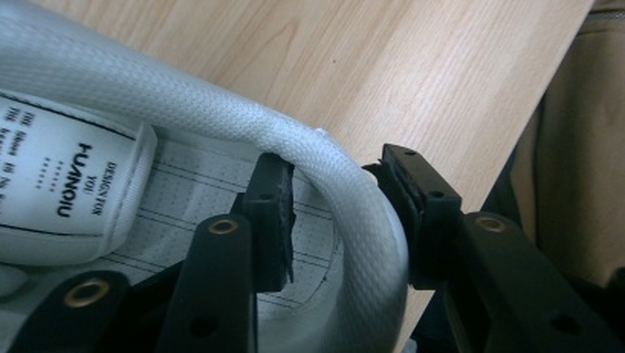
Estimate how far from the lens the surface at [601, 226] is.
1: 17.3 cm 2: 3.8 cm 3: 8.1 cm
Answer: 1
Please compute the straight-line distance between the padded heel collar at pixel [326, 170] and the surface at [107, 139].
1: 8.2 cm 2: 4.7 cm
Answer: 1
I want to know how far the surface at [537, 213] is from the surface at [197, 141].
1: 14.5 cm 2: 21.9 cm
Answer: 2
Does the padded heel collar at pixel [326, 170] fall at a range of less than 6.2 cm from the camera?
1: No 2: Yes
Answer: 1
